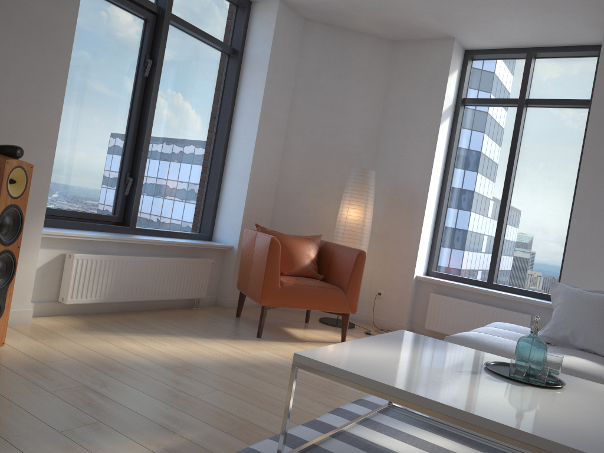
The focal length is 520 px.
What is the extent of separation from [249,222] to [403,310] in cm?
177

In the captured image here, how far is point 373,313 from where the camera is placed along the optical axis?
17.8ft

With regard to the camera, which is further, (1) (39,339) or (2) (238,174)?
(2) (238,174)

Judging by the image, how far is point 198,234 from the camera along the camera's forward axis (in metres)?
5.02

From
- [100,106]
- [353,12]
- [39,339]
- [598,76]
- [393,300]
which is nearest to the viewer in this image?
[39,339]

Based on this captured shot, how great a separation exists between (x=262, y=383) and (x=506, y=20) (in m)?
3.77

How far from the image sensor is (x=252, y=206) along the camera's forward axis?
509cm

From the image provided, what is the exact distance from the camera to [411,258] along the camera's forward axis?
17.2 feet

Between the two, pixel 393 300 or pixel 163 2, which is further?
pixel 393 300

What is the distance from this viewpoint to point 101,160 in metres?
4.18

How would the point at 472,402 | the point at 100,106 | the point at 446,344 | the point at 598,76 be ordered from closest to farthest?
the point at 472,402
the point at 446,344
the point at 100,106
the point at 598,76

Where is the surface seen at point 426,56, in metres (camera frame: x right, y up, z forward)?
(1.27, 1.74, 5.34)

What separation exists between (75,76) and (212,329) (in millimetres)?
2165

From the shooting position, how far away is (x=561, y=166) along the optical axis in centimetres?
500

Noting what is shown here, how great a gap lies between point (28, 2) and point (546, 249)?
15.3 ft

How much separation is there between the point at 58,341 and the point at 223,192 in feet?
7.84

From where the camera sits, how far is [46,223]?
3.75m

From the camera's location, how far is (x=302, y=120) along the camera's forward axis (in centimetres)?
539

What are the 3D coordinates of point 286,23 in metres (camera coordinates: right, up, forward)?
(-0.15, 1.99, 5.12)

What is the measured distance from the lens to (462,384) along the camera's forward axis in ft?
6.45

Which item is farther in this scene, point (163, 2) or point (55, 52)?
point (163, 2)

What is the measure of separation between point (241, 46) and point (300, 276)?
93.5 inches

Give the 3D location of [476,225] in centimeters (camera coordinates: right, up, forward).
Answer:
(180, 1, 539)
